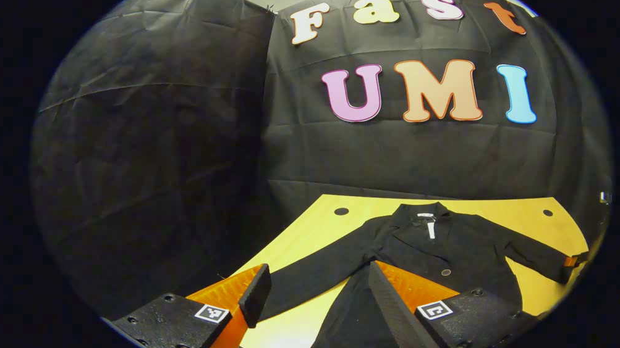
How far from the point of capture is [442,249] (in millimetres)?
360

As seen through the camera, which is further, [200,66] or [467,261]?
[200,66]

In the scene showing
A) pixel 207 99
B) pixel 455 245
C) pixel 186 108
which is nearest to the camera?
pixel 455 245

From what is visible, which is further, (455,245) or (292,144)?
(292,144)

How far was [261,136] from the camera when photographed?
1.024 m

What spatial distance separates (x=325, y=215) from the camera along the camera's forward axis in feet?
2.088

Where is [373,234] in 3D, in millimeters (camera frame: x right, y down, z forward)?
(171, 190, 493)

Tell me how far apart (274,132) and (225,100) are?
36.0cm

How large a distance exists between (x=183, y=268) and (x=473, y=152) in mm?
1204

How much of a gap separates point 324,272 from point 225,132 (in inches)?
27.67

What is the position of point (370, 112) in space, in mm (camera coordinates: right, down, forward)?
(263, -306, 790)

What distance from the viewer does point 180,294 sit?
44.0 cm

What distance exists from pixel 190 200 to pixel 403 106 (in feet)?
2.997

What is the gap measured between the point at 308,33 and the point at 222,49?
489 mm

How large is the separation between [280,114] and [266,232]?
0.758 meters

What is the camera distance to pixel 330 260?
417mm

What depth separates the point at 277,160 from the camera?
1.058m

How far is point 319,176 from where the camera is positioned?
39.28 inches

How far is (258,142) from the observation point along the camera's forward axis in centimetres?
99.8

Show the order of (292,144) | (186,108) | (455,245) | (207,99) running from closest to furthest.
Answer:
(455,245) < (186,108) < (207,99) < (292,144)

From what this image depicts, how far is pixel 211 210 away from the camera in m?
0.690

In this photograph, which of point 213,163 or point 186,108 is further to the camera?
point 213,163

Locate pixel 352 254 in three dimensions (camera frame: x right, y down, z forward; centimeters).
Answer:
(10.1, 22.1, 42.7)
